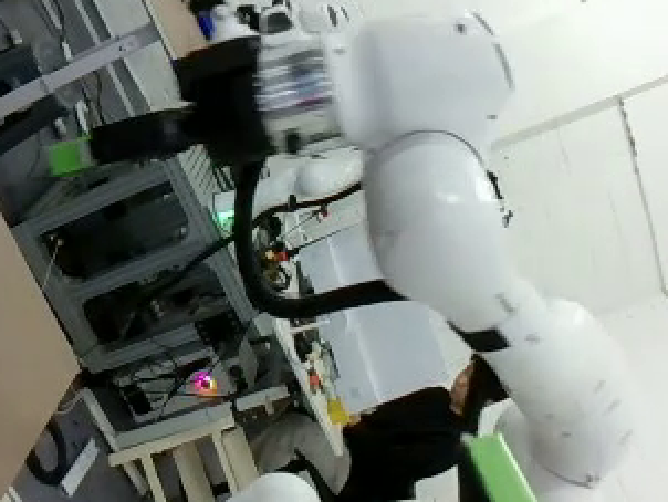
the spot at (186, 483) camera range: 2.93m.
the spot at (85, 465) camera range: 2.57m.
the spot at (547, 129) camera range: 4.30m.
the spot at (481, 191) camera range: 0.55m.
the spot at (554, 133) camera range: 4.31m.
